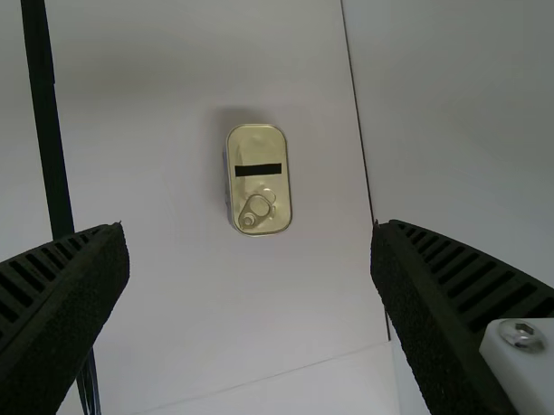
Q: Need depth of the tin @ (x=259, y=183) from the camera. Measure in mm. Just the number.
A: 322
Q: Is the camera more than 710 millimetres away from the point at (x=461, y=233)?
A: nope
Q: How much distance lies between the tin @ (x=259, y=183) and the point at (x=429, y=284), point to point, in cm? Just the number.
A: 24.9
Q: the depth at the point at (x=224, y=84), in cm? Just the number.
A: 36.2
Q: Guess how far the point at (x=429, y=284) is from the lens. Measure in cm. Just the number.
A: 8.2
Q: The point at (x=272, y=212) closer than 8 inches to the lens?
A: nope
